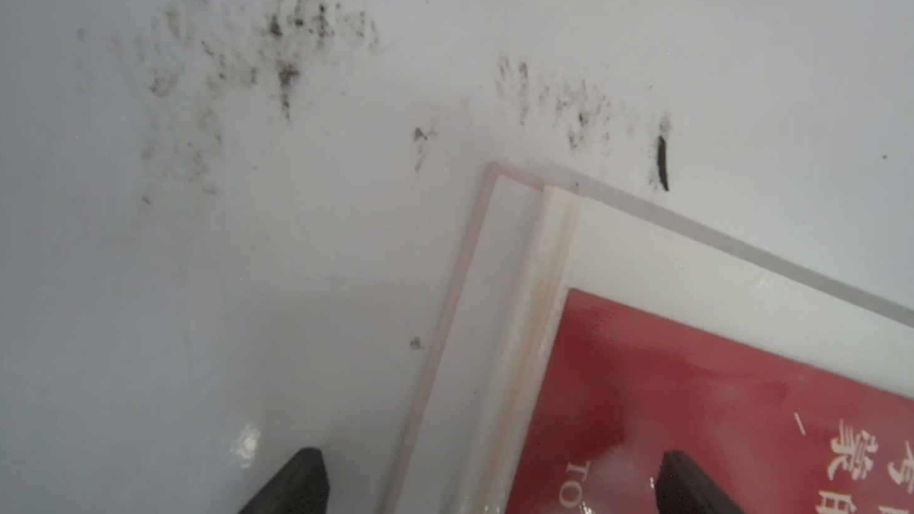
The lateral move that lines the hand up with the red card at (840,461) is 0.10 m right.
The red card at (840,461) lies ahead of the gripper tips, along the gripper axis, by 0.02 m.
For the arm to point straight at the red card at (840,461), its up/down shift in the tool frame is 0.02 m down.
